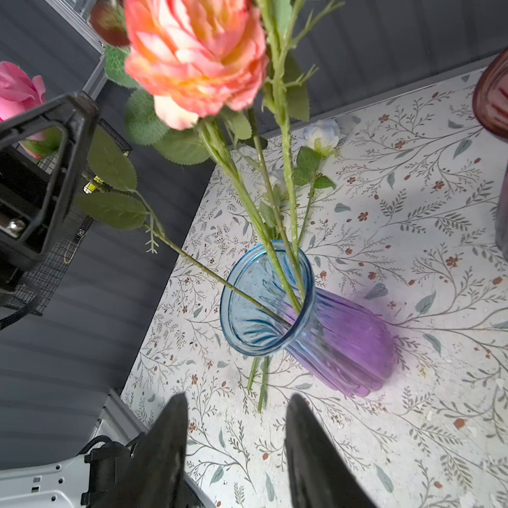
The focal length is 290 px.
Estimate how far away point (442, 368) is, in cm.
32.0
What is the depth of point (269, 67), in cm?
14.4
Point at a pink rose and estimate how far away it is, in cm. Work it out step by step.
Pixel: (199, 60)
Edge pixels: (127, 58), (267, 58)
Size in pixels = 267 − 127 = 140 px
Actual size ≈ 6.6 cm
Distance = focal length × actual size / size in pixels = 290 × 6.6 / 140 = 13.7 cm
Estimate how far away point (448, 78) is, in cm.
47.2
